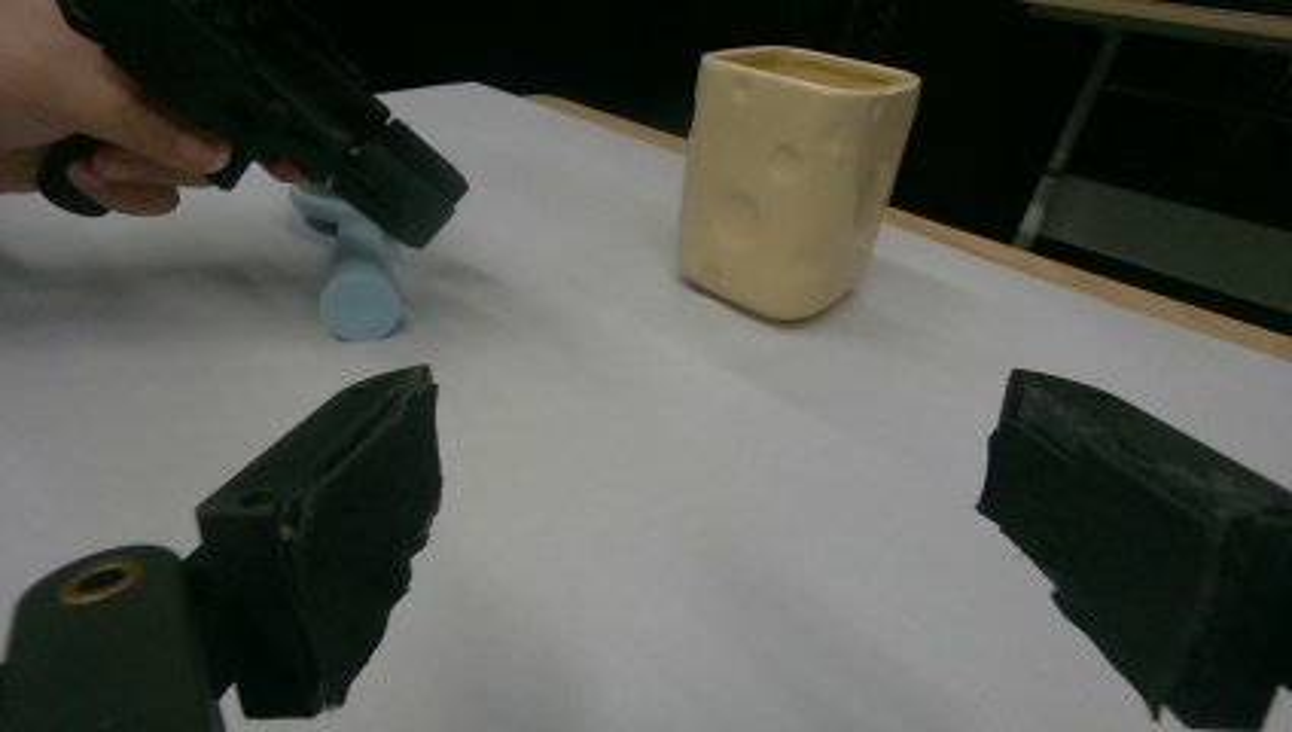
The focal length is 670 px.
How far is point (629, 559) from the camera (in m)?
0.20
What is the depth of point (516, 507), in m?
0.21
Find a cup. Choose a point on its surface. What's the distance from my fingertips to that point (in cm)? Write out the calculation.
Where the fingertips would meet: at (697, 404), depth ≈ 11.2 cm
Cup: at (805, 114), depth ≈ 26.7 cm
Ahead = object depth - fingertip depth = 26.7 - 11.2 = 15.5 cm
Right of the fingertips ≈ 5.6 cm
Down from the fingertips ≈ -10.8 cm
Distance = √(ahead² + right² + down²) = √(15.5² + 5.6² + (-10.8)²) = 19.7 cm
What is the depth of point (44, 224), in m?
0.34
